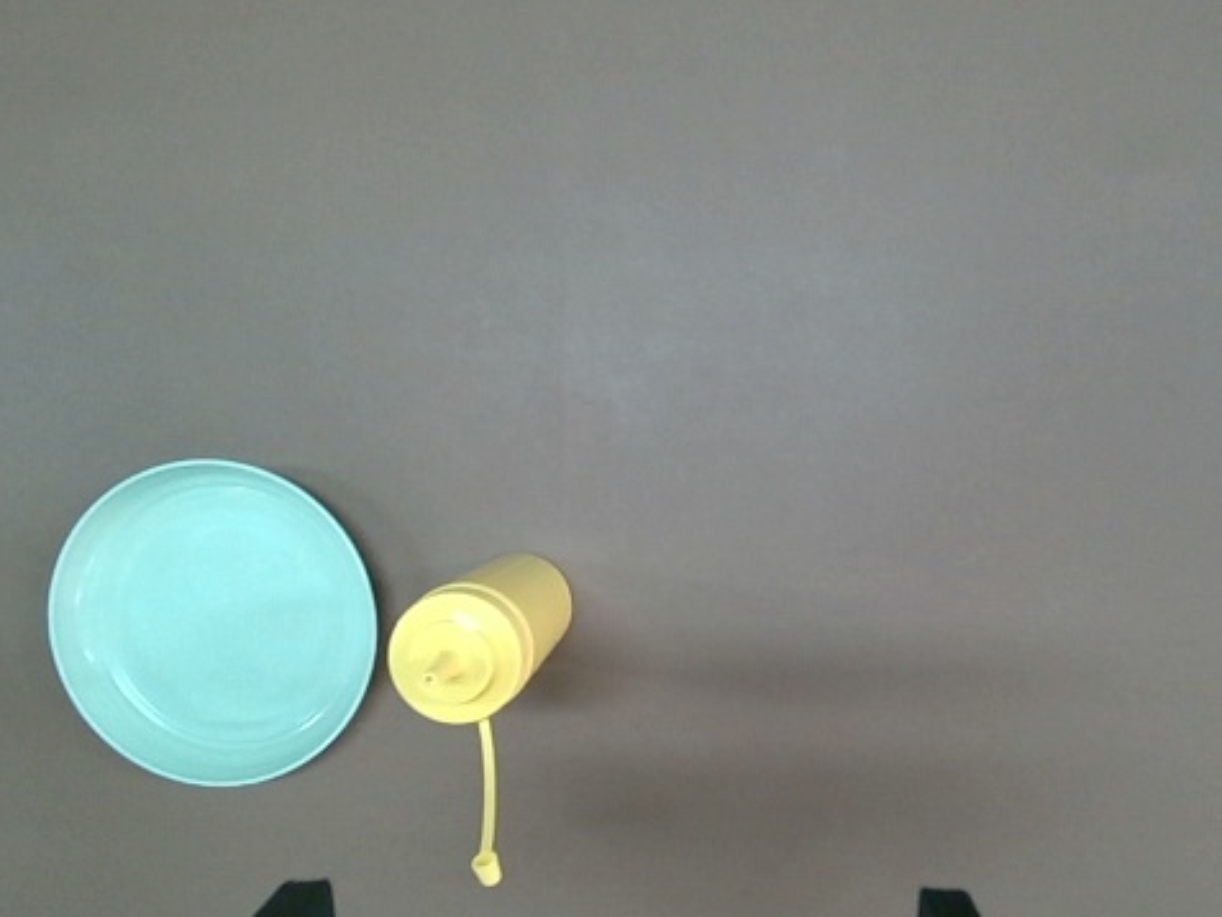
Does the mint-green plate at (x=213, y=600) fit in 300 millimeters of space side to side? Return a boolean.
True

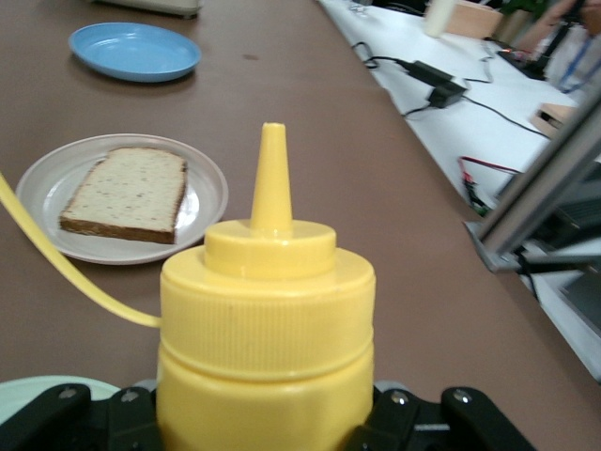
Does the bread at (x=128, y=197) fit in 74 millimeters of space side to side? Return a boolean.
False

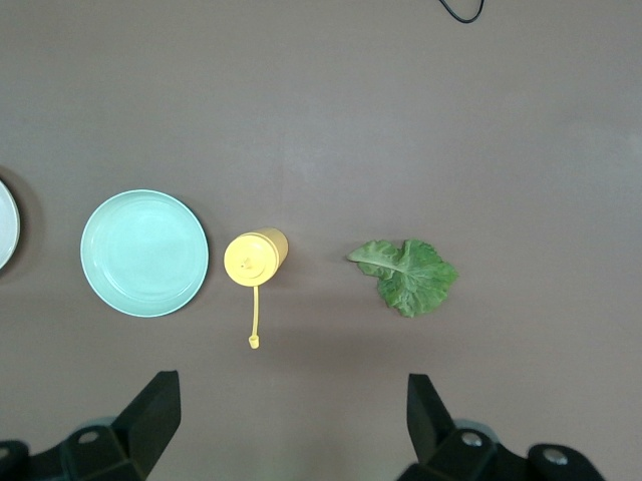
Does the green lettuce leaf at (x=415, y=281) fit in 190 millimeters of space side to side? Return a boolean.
True

